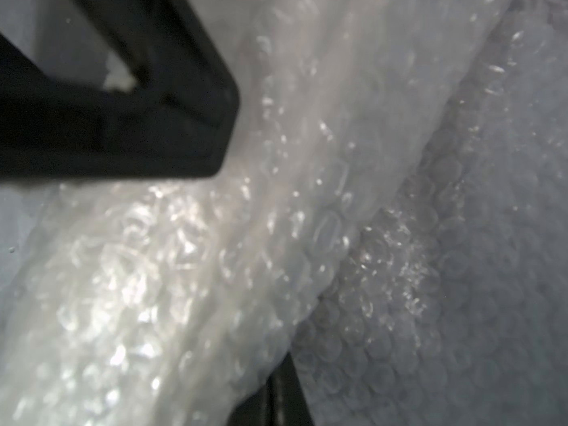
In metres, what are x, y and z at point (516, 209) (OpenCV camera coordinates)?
(0.089, -0.002, 0.114)

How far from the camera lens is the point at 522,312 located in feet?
0.373

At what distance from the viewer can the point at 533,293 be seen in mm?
114

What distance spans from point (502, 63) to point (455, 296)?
3.48 inches

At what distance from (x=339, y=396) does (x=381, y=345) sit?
0.026 meters

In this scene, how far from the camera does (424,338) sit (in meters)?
0.113

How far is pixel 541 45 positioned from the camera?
0.115 meters

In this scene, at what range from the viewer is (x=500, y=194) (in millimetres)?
113

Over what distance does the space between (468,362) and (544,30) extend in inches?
4.98

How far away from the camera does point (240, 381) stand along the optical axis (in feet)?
0.241

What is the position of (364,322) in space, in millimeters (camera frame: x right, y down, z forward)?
(31, 40, 112)

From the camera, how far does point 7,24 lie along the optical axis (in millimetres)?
106

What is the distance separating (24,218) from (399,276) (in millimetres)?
156

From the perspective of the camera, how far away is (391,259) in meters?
0.111

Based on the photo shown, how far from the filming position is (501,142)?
4.46 inches

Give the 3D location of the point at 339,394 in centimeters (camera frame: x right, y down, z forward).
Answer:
(2.1, 6.6, 11.3)

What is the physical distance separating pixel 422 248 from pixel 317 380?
0.208 feet

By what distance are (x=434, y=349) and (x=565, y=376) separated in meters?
0.048
